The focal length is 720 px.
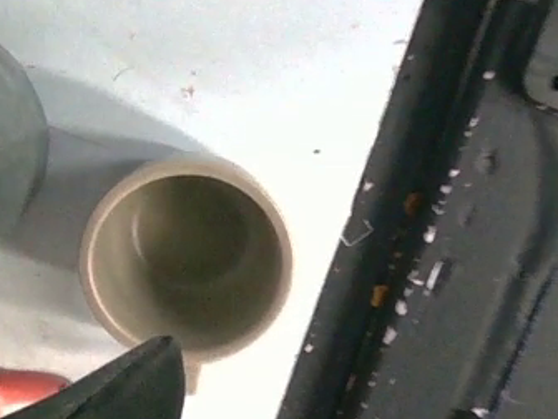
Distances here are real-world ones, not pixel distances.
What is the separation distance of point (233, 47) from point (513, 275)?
0.147m

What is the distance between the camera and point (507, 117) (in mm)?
283

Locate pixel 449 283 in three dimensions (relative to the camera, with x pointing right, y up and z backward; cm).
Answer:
(7.3, -3.1, -29.5)

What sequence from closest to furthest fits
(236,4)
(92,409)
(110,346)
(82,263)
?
(92,409), (82,263), (236,4), (110,346)

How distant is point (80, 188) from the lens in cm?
27.9

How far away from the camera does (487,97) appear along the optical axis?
28.1cm

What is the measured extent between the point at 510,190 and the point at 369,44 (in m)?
0.083

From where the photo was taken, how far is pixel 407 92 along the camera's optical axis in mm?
290

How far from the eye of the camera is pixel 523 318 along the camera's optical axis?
30.1 cm

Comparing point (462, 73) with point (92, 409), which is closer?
point (92, 409)

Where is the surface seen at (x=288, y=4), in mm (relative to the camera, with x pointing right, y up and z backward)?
(5, 74, -271)

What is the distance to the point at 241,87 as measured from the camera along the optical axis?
27.6 cm

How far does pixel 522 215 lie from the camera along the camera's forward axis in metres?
0.291

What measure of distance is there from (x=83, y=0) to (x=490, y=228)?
0.175 metres

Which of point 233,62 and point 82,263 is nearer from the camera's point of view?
point 82,263

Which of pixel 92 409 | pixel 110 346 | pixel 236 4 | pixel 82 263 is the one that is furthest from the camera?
pixel 110 346

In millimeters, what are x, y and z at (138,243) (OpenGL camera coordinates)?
(-51, -13, -278)

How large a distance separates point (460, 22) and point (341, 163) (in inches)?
2.95

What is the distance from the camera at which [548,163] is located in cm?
28.8

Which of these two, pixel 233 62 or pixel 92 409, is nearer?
pixel 92 409

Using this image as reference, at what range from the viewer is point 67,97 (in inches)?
10.73

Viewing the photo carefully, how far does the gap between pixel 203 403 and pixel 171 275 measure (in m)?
0.059

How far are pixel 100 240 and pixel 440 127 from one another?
14.1 centimetres
